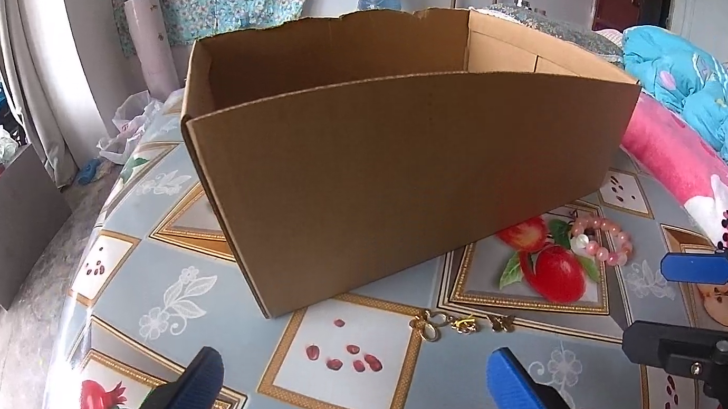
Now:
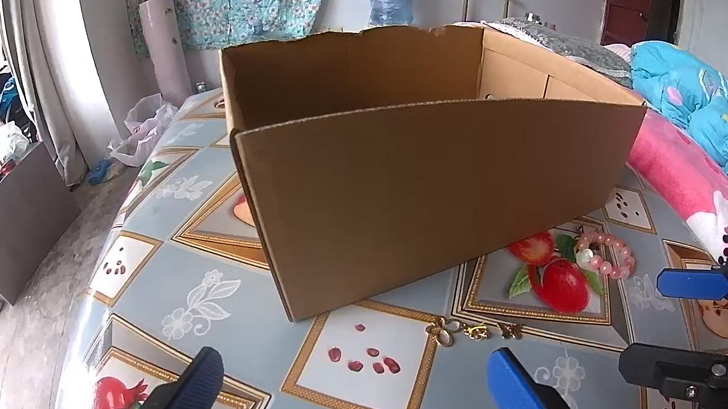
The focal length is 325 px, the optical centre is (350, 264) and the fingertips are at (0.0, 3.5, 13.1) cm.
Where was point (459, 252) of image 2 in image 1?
[445, 240]
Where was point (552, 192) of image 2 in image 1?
[543, 174]
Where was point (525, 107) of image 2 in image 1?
[510, 80]
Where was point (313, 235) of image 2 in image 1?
[280, 227]
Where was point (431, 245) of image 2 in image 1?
[413, 233]
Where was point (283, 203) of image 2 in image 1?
[242, 195]
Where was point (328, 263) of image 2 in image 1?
[300, 257]
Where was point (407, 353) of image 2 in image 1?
[389, 349]
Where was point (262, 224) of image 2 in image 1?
[223, 214]
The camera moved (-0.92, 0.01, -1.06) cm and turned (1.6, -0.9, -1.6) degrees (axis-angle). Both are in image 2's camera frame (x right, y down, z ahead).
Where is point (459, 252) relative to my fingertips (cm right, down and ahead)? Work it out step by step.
Match in image 1: (445, 240)
Lens distortion: small
With the camera's turn undone = (445, 240) rotated by (-1.6, 0.9, 1.6) degrees = (451, 252)
Shift in x = 451 - 459 = -8 px, too small to triangulate
Depth ≈ 18.6 cm
Right of the camera ≈ 6.5 cm
Down from the camera ≈ -0.7 cm
Offset = (right, down, depth) - fingertips = (6.5, -0.7, 18.6) - (0.0, 3.5, 13.1) = (6.5, -4.2, 5.5) cm
Between the fingers? no
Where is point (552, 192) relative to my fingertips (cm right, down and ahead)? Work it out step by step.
Match in image 1: (543, 174)
Lens distortion: too large to triangulate
Depth ≈ 17.8 cm
Right of the camera ≈ 13.1 cm
Down from the camera ≈ -4.7 cm
Offset = (right, down, depth) - fingertips = (13.1, -4.7, 17.8) - (0.0, 3.5, 13.1) = (13.1, -8.2, 4.7) cm
Between the fingers? no
